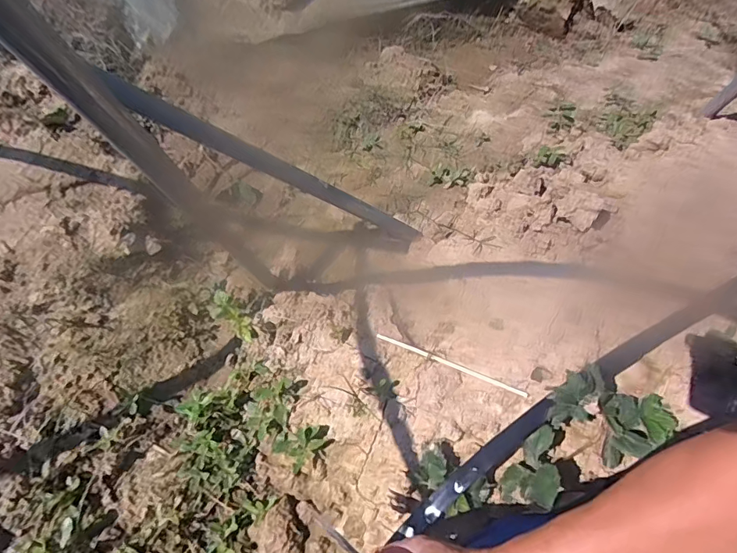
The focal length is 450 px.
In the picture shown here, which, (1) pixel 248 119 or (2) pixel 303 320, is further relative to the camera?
(1) pixel 248 119

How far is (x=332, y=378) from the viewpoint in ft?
2.153

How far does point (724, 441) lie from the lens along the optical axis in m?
0.315

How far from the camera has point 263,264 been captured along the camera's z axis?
850 mm

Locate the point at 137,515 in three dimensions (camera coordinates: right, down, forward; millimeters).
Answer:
(-296, 307, 608)

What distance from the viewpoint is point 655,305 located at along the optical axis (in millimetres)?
614

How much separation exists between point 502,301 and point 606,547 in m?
0.354

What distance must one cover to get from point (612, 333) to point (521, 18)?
101.1cm

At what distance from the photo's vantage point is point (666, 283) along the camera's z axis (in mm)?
622

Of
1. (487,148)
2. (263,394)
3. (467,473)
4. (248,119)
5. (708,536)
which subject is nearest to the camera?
(708,536)

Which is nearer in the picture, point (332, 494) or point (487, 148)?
point (332, 494)

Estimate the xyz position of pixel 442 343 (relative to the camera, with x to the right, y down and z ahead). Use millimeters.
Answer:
(109, 97, 652)

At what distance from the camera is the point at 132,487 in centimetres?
62.5

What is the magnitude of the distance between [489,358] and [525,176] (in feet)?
1.034

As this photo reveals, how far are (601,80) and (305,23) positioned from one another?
71.4 centimetres

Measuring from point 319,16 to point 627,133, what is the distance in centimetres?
78.6

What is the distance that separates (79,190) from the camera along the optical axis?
810 millimetres

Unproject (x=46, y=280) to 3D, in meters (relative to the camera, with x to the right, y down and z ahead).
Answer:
(-0.495, 0.005, 0.740)

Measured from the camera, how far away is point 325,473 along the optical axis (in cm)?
63.6

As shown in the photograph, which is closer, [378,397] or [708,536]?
[708,536]

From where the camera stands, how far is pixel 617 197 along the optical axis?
704 mm

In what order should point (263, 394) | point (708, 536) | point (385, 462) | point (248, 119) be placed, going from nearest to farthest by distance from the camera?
point (708, 536)
point (385, 462)
point (263, 394)
point (248, 119)

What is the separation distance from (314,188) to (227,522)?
460mm
